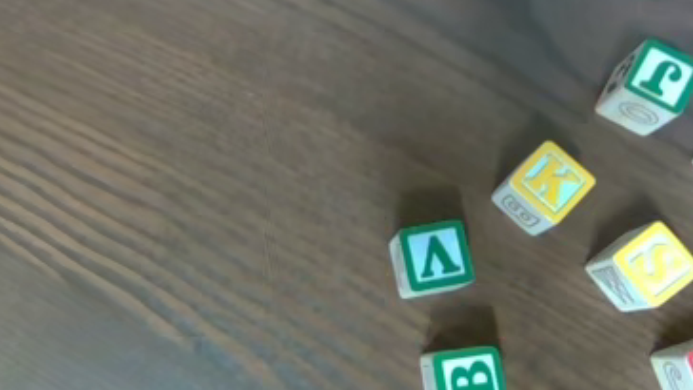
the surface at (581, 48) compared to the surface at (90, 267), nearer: The surface at (90, 267)
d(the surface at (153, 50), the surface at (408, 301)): 19.5 cm
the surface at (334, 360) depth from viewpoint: 30.6 cm
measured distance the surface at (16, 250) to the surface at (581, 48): 32.2 cm
